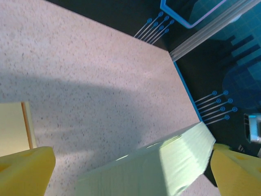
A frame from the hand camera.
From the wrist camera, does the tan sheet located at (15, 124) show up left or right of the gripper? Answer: Left.
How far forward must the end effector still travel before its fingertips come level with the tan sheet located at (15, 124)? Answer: 9.0 centimeters.
